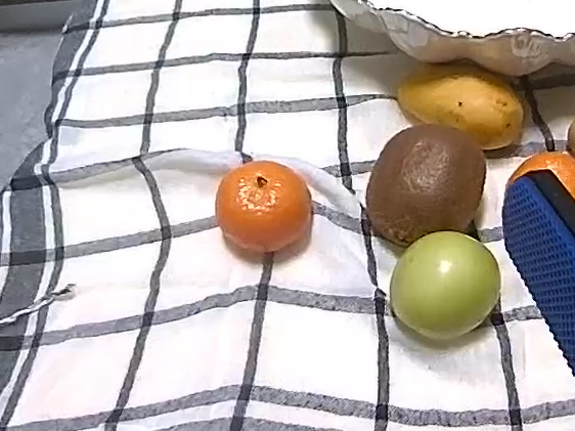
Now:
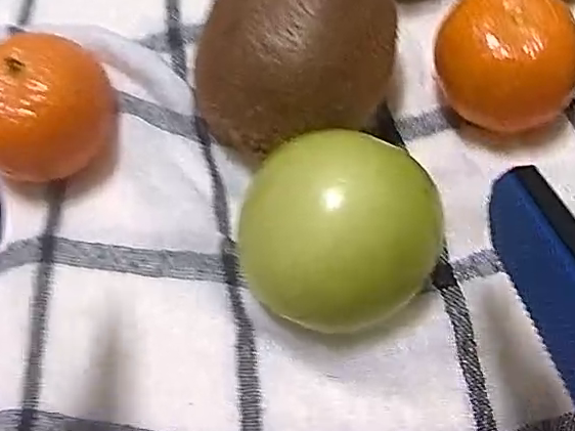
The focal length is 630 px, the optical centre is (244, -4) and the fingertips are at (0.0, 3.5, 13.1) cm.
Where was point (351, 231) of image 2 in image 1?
[453, 285]
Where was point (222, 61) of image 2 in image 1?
[388, 191]
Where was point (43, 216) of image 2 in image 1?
[259, 272]
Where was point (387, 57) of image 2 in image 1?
[478, 194]
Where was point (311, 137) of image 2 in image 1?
[435, 235]
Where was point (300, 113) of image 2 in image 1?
[429, 222]
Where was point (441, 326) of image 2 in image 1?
[493, 345]
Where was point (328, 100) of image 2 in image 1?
[445, 216]
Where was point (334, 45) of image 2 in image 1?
[450, 186]
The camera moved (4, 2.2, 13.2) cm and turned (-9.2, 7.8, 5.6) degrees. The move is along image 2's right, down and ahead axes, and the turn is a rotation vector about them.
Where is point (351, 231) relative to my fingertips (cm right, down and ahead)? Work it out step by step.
Same point in image 1: (453, 285)
Lens distortion: too large to triangulate
Estimated depth ≈ 12.2 cm
Right of the camera ≈ 2.2 cm
Down from the camera ≈ 4.8 cm
From the fingertips = (right, down, depth) − fingertips = (2.2, 4.8, 12.2) − (0.0, 3.5, 13.1) = (2.2, 1.3, -0.9) cm
Would closing now pinch that exact spot? maybe
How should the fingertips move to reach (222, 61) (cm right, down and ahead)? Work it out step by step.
Same point in image 1: (388, 191)
Lens distortion: too large to triangulate
Estimated depth ≈ 16.6 cm
Right of the camera = (x − centre x) × depth ÷ focal length = (222 − 244) × 16.6 ÷ 630 = -0.6 cm
Down from the camera = (y − centre y) × depth ÷ focal length = (61 − (-4)) × 16.6 ÷ 630 = 1.7 cm
From the fingertips = (right, down, depth) − fingertips = (-0.6, 1.7, 16.6) − (0.0, 3.5, 13.1) = (-0.6, -1.8, 3.5) cm
Would closing now pinch that exact spot? no
